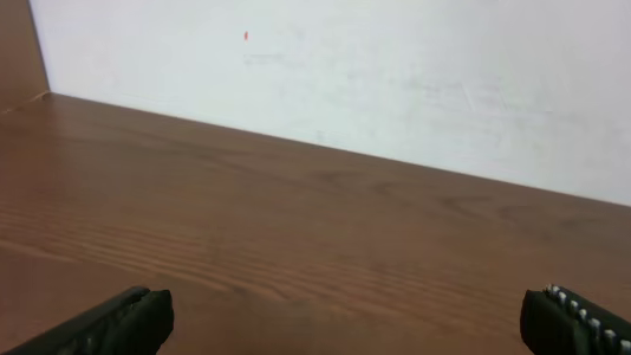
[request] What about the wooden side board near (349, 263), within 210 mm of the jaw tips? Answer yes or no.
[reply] No
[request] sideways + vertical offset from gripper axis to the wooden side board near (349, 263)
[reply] 1 mm to the left and 228 mm down
